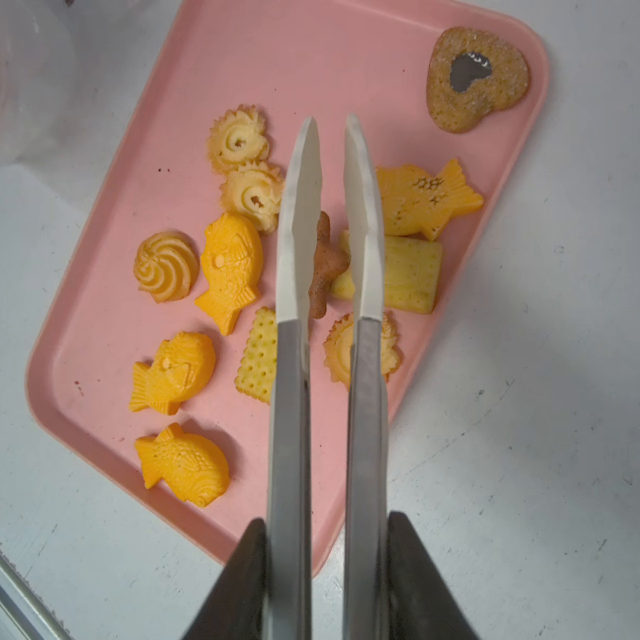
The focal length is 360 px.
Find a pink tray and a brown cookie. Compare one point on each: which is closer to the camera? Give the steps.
Pink tray: pixel (324, 58), depth ≈ 22.1 cm
Brown cookie: pixel (477, 83), depth ≈ 19.1 cm
Depths: 19.1 < 22.1
Answer: brown cookie
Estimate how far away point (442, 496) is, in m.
0.185
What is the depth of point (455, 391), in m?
0.189
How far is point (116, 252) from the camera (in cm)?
24.2
